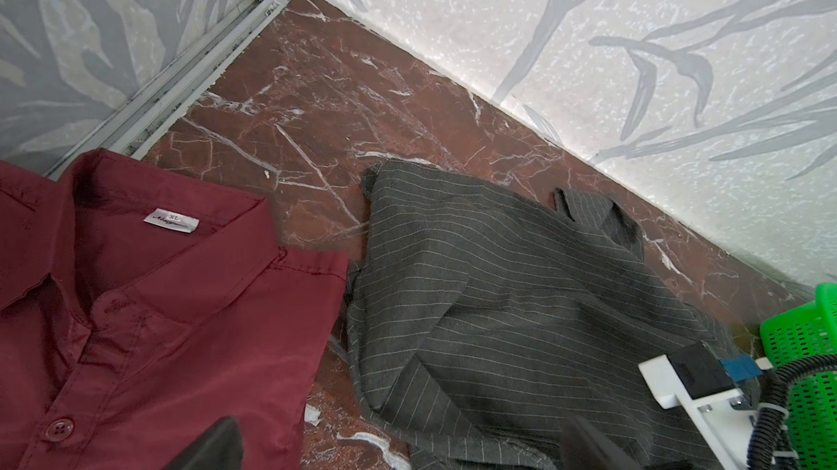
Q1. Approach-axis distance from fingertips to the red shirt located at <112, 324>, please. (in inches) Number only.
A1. 4.6

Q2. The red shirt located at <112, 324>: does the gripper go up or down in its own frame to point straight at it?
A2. down

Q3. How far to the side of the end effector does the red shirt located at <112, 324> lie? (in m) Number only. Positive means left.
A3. 0.189

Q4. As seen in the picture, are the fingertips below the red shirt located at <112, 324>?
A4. yes

